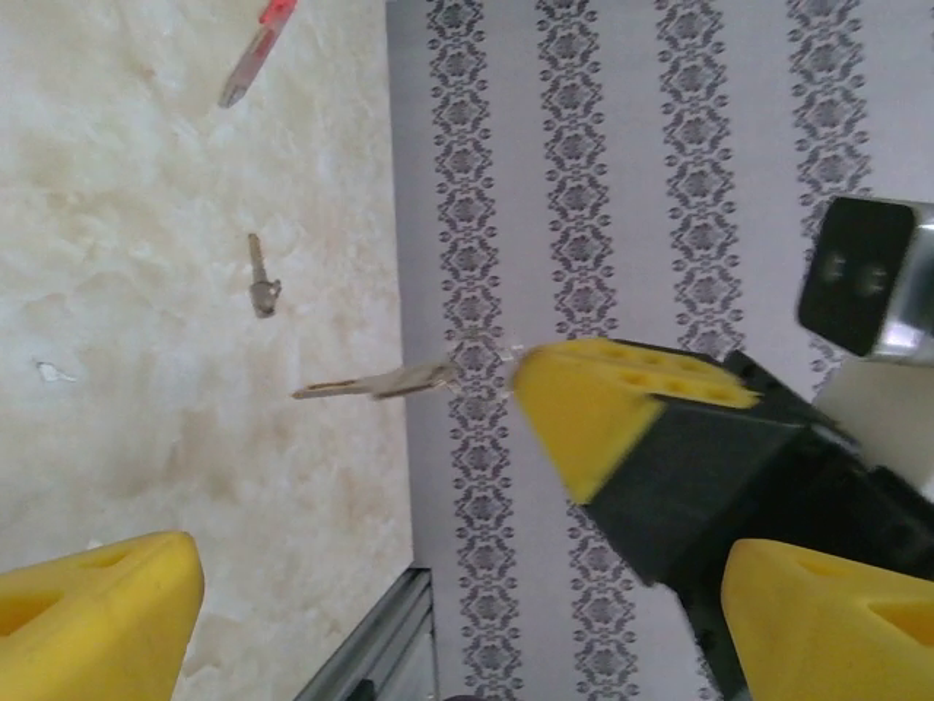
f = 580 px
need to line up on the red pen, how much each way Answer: 5 inches left, then 3 inches up
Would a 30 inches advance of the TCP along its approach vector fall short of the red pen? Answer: no
